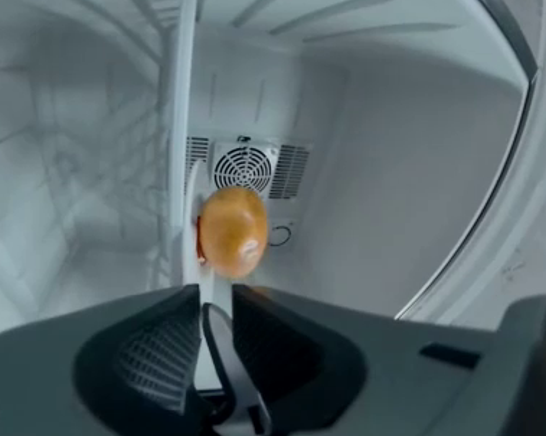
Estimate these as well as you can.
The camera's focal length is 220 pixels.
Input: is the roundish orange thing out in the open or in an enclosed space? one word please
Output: enclosed
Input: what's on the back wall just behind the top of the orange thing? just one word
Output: fan
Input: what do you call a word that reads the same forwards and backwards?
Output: it's called a palindrome, like 'level'.
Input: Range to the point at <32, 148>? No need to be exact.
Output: 132 millimeters
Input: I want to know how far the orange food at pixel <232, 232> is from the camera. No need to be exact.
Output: 156 millimeters
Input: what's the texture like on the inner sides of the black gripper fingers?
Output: they're ridged, with a grid of lines across them.
